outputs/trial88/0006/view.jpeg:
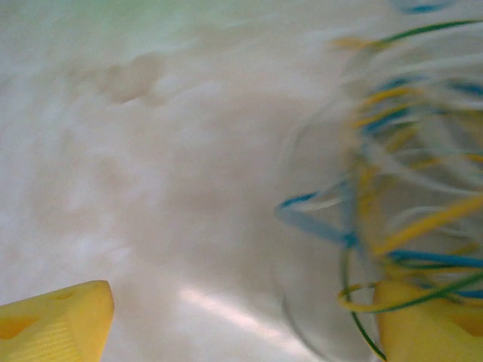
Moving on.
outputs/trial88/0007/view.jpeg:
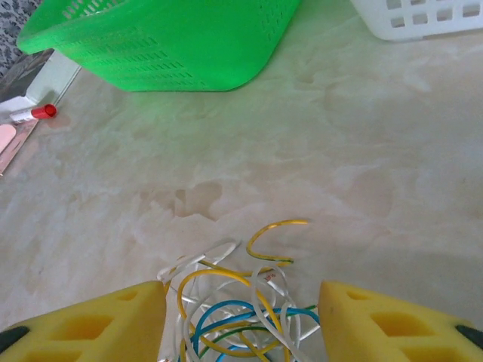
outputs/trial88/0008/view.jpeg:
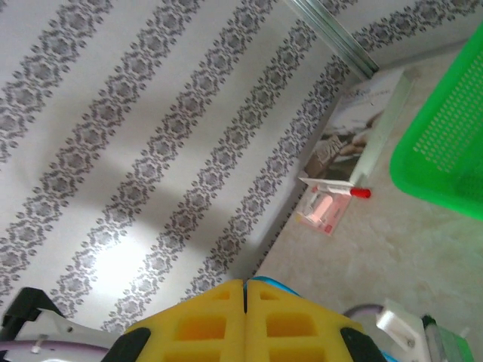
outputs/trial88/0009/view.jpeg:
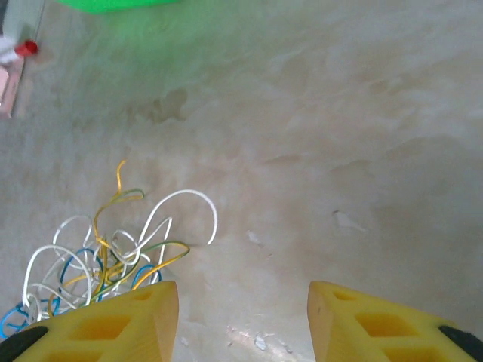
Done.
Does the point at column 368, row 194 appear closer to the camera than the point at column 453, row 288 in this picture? Nope.
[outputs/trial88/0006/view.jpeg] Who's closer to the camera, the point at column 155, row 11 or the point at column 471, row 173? The point at column 471, row 173.
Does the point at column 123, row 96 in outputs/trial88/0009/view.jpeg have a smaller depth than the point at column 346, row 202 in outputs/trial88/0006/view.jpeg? Nope.
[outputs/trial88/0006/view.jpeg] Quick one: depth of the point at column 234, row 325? About 12.4cm.
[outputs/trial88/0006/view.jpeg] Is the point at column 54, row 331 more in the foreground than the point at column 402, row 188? Yep.
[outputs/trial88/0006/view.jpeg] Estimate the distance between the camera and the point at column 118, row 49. About 16.2cm.
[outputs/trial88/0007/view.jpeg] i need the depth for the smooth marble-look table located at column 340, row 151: About 16.0cm.
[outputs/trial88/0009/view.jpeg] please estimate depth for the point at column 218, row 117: About 20.0cm.
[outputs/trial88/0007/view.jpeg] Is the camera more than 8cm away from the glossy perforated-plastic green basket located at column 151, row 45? Yep.
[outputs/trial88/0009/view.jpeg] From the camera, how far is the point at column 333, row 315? About 7.1cm.
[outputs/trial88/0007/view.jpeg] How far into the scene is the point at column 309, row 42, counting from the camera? About 21.8cm.
